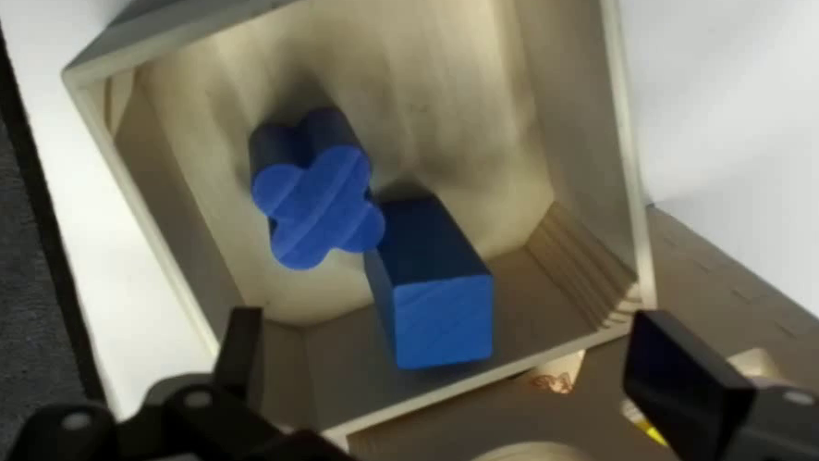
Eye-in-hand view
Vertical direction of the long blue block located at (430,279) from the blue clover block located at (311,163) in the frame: down
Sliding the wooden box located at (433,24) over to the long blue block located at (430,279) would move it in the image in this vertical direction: down.
